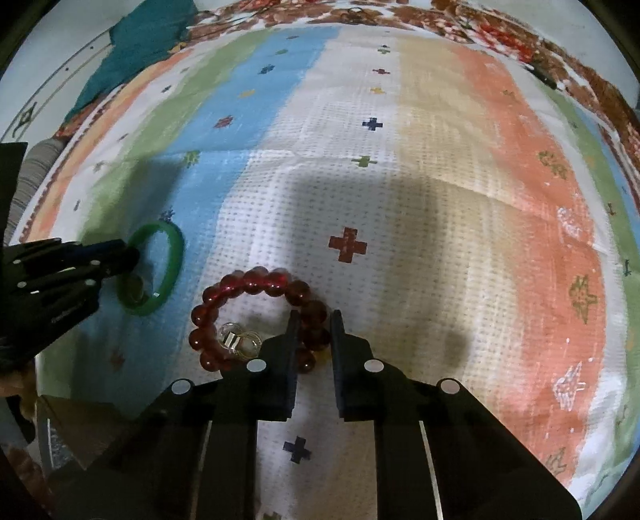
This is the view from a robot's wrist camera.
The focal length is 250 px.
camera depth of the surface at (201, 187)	0.166 meters
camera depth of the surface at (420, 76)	0.205 meters
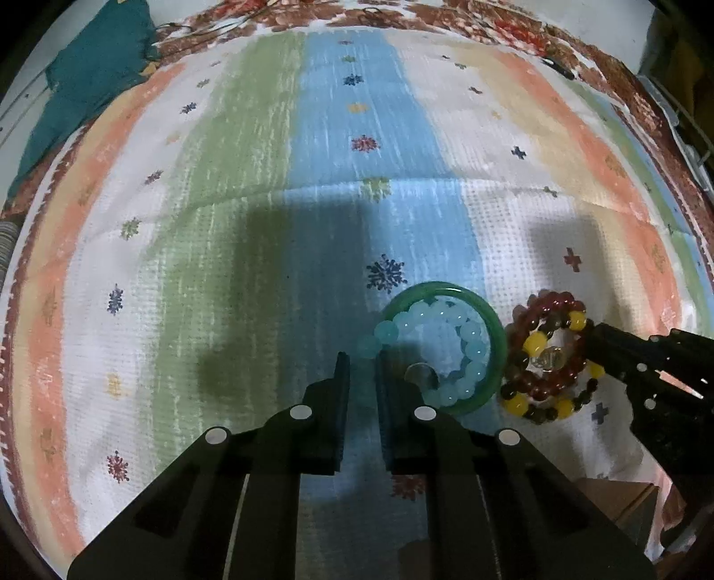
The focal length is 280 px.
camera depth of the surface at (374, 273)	0.153 meters
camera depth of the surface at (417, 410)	0.079 meters
